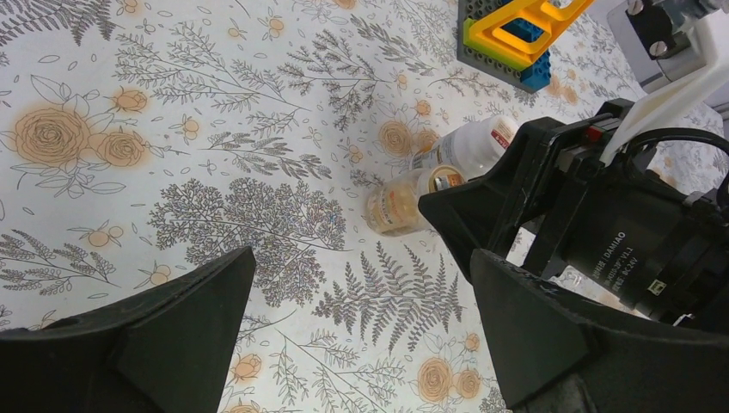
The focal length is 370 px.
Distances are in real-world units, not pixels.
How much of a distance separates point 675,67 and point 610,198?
0.06 m

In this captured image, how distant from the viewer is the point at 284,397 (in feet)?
0.94

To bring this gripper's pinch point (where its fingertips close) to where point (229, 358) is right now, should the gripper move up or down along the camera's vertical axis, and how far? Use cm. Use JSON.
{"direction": "down", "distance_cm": 3.2}

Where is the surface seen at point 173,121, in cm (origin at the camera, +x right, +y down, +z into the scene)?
(-15.2, -7.0, 28.9)

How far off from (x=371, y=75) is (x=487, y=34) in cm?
15.6

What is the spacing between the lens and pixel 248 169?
30.8 cm

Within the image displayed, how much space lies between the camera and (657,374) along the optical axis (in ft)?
0.18

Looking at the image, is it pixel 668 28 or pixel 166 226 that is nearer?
pixel 668 28

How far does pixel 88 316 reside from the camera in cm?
8.1

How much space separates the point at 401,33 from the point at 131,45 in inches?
10.45

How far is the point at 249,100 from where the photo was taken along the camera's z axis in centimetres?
32.0

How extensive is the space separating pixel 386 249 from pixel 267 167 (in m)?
0.13

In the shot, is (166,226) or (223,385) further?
(166,226)

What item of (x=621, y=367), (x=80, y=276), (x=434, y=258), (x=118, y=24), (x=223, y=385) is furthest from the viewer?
(x=434, y=258)

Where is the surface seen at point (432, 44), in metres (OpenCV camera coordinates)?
(0.078, -0.194, 0.431)

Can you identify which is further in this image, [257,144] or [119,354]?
[257,144]

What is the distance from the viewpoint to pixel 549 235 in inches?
7.14

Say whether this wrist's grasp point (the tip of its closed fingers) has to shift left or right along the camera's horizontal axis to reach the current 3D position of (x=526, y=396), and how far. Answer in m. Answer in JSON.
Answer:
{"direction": "right", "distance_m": 0.046}

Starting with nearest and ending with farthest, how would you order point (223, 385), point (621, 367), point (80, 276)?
point (621, 367)
point (223, 385)
point (80, 276)

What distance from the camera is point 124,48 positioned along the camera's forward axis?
28.4 centimetres

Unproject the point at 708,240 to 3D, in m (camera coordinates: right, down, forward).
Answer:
(0.141, 0.012, 0.150)

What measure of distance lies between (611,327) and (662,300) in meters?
0.12

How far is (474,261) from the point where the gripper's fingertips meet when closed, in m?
0.05

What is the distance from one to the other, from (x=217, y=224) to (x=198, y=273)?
0.19m

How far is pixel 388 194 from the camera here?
0.30 metres

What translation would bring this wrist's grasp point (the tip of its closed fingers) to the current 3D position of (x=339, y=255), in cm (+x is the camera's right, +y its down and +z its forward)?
(-2.2, 2.1, 18.0)

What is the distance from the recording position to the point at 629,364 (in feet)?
0.20
